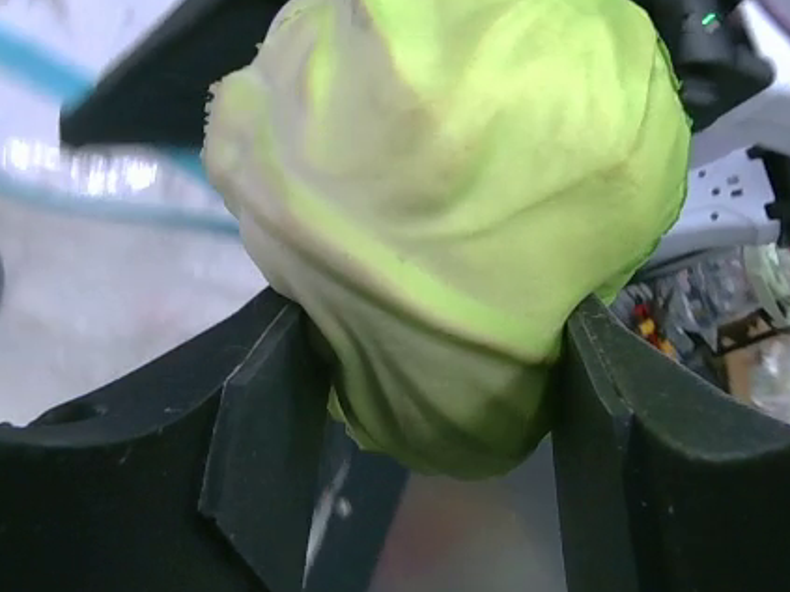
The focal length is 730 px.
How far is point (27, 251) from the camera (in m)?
0.45
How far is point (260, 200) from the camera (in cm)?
10.6
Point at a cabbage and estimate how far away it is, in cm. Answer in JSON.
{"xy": [454, 176], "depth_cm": 10.0}
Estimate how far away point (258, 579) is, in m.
0.09
